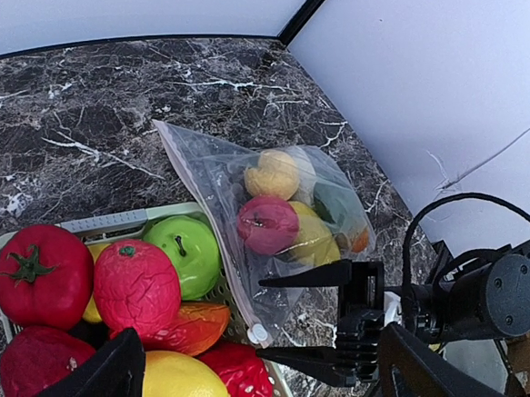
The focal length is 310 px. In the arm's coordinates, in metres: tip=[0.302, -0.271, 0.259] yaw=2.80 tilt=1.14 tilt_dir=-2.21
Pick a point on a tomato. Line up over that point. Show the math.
Tomato: pixel (43, 267)
Going straight down, the gripper lands at: (160, 358)
Offset right in the image ≈ -0.090 m
Offset up in the image ≈ 0.042 m
Image right, in the arm's axes = (cos(yaw), sin(yaw)) = (cos(2.80), sin(2.80)) = (-0.942, 0.335)
Image up, in the arm's axes = (-sin(yaw), cos(yaw)) = (-0.335, -0.942)
Move = offset right × image right + offset up × image up = -0.090 × (-0.942, 0.335) + 0.042 × (-0.335, -0.942) = (0.071, -0.070) m
Target = tip + move = (0.302, -0.271) + (0.071, -0.070) = (0.373, -0.341) m
Distance to move = √(0.071² + (-0.070)²) = 0.100 m
Already lined up (within 0.02 m)? 0.100 ≥ 0.02, so no
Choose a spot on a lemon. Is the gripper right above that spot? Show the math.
Lemon: pixel (175, 374)
Going straight down, the gripper lands at: (160, 358)
Offset right in the image ≈ 0.008 m
Offset up in the image ≈ -0.011 m
Image right, in the arm's axes = (cos(yaw), sin(yaw)) = (cos(2.80), sin(2.80)) = (-0.942, 0.335)
Image up, in the arm's axes = (-sin(yaw), cos(yaw)) = (-0.335, -0.942)
Move = offset right × image right + offset up × image up = 0.008 × (-0.942, 0.335) + (-0.011) × (-0.335, -0.942) = (-0.004, 0.013) m
Target = tip + move = (0.302, -0.271) + (-0.004, 0.013) = (0.298, -0.258) m
Distance to move = √((-0.004)² + 0.013²) = 0.014 m
Lined up (within 0.02 m)? 0.014 < 0.02, so yes
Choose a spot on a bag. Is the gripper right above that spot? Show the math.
Bag: pixel (285, 213)
Going straight down, the gripper lands at: (160, 358)
Offset right in the image ≈ 0.142 m
Offset up in the image ≈ 0.179 m
Image right, in the arm's axes = (cos(yaw), sin(yaw)) = (cos(2.80), sin(2.80)) = (-0.942, 0.335)
Image up, in the arm's axes = (-sin(yaw), cos(yaw)) = (-0.335, -0.942)
Move = offset right × image right + offset up × image up = 0.142 × (-0.942, 0.335) + 0.179 × (-0.335, -0.942) = (-0.194, -0.121) m
Target = tip + move = (0.302, -0.271) + (-0.194, -0.121) = (0.108, -0.392) m
Distance to move = √((-0.194)² + (-0.121)²) = 0.229 m
Lined up (within 0.02 m)? 0.229 ≥ 0.02, so no
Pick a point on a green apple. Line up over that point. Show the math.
Green apple: pixel (185, 238)
Going straight down, the gripper lands at: (160, 358)
Offset right in the image ≈ 0.014 m
Offset up in the image ≈ 0.104 m
Image right, in the arm's axes = (cos(yaw), sin(yaw)) = (cos(2.80), sin(2.80)) = (-0.942, 0.335)
Image up, in the arm's axes = (-sin(yaw), cos(yaw)) = (-0.335, -0.942)
Move = offset right × image right + offset up × image up = 0.014 × (-0.942, 0.335) + 0.104 × (-0.335, -0.942) = (-0.048, -0.093) m
Target = tip + move = (0.302, -0.271) + (-0.048, -0.093) = (0.254, -0.364) m
Distance to move = √((-0.048)² + (-0.093)²) = 0.105 m
Already lined up (within 0.02 m)? 0.105 ≥ 0.02, so no
